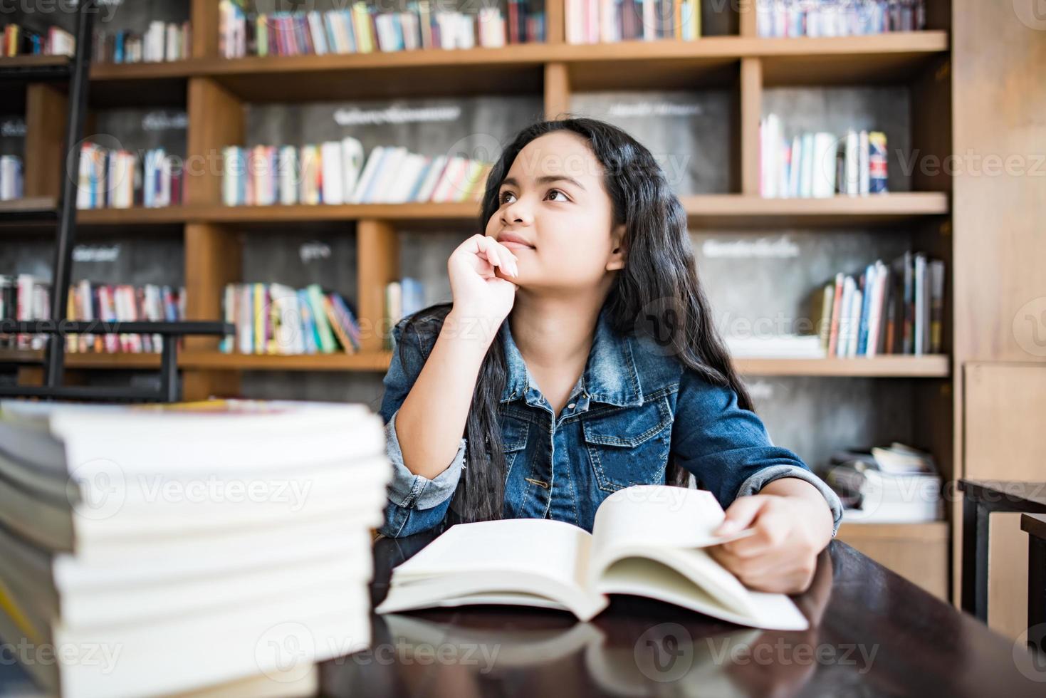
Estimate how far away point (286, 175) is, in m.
2.527
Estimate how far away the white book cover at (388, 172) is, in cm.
247.3
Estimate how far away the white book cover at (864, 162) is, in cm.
232.4
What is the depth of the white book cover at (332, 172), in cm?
248.2
